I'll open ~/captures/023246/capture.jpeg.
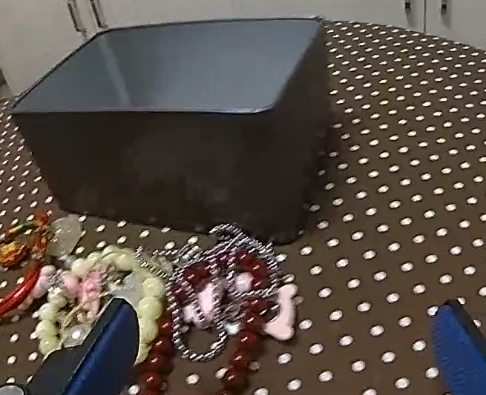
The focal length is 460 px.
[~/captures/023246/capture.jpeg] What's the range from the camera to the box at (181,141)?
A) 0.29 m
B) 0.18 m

B

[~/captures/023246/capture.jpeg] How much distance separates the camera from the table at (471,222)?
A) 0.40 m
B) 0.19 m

B

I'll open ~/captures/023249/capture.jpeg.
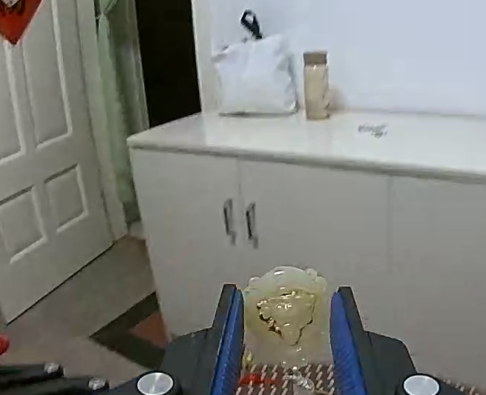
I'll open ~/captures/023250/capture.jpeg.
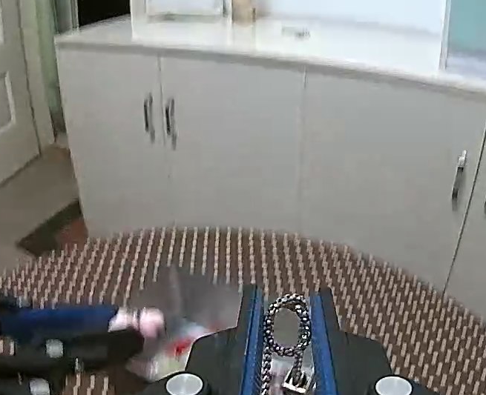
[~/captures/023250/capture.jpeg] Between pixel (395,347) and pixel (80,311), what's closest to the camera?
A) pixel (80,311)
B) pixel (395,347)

A

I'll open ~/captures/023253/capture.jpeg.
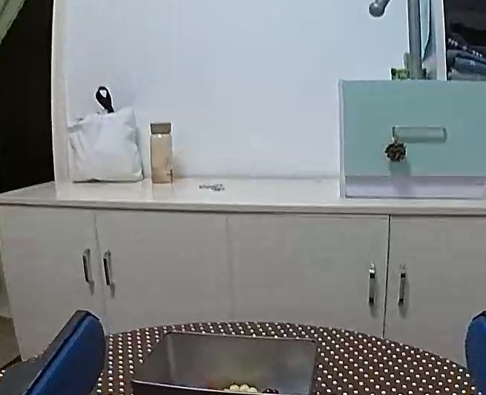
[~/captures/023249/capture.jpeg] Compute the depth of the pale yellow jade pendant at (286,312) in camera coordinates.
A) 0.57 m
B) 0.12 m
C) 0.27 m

B

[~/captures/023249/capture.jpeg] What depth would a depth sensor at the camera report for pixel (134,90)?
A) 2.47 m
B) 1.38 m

A

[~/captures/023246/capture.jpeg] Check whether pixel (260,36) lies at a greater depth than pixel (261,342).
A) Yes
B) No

A

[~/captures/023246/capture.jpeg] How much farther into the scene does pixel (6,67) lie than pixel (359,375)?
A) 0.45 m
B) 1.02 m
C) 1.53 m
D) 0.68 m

B

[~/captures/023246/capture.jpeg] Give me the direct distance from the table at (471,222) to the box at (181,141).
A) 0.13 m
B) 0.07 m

A

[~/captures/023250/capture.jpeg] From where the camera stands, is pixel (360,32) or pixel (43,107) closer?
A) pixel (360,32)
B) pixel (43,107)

A

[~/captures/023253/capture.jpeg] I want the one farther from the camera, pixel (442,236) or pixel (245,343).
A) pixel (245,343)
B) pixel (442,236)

B

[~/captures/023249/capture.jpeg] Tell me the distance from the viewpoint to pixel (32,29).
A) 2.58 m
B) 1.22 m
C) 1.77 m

C

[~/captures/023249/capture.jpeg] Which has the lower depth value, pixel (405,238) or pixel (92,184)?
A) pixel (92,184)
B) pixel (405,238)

B

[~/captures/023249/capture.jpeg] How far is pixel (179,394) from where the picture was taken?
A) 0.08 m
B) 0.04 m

A

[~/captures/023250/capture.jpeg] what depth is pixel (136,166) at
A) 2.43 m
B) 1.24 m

B

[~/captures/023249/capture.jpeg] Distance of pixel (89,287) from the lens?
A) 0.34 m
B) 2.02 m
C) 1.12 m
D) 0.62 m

B

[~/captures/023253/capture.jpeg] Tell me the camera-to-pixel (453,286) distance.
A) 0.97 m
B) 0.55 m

A

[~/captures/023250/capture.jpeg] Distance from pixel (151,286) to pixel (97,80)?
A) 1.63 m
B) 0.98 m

B

